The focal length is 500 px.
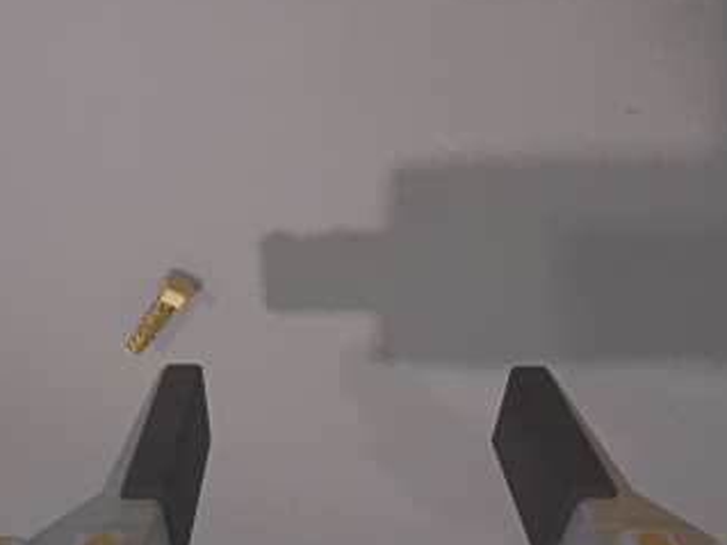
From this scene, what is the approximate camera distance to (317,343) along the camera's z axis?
164 millimetres

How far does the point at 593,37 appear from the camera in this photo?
12.3 cm

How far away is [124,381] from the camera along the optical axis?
16.1 centimetres

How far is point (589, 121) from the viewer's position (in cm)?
13.5

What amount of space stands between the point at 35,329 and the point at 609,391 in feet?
0.66

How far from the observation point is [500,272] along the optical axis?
159 mm

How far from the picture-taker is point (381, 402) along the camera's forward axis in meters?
0.18

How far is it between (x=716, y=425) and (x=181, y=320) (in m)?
0.21

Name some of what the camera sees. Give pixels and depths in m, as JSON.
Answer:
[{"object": "bolt", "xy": [172, 297], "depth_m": 0.135}]

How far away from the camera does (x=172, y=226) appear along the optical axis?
133 millimetres

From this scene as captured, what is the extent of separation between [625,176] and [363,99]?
79 millimetres

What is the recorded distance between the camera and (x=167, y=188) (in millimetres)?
127

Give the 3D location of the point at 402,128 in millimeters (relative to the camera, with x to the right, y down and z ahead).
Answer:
(10, -37, 128)

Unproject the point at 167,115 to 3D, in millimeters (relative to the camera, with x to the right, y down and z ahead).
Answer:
(-48, -38, 116)
